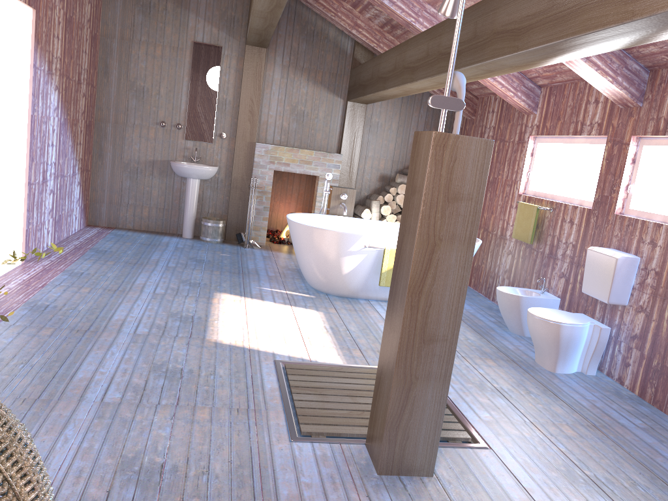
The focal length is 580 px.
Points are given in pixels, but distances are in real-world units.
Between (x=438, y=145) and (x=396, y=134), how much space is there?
564 centimetres

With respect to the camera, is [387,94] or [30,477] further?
[387,94]

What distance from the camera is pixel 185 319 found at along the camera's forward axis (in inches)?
165

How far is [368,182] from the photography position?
7834mm

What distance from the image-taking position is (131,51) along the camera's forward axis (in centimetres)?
701

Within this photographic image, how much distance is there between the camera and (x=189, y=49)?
7.12 metres

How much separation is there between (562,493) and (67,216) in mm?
5663

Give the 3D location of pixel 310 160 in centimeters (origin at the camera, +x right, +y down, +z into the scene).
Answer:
(-30, -115, 744)

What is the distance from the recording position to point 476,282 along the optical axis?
21.7ft

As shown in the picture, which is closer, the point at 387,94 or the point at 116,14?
the point at 387,94

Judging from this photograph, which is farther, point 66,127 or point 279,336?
point 66,127

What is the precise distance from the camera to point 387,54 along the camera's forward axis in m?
5.73

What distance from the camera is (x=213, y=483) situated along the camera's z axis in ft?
7.51

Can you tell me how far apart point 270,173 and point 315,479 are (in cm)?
537

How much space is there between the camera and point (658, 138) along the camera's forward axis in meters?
4.09

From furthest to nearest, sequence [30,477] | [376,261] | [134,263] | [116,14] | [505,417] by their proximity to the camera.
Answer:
[116,14] > [134,263] > [376,261] > [505,417] > [30,477]

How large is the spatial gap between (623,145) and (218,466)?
3687 millimetres

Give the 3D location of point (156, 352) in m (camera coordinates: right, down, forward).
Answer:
(-1.08, 0.62, 3.52)

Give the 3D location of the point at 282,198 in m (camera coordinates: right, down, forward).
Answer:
(-0.78, -0.79, 8.85)

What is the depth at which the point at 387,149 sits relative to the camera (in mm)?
7794

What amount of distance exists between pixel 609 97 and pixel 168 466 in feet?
13.0

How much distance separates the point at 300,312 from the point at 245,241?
9.61 feet

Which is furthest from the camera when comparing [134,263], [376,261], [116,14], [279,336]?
[116,14]
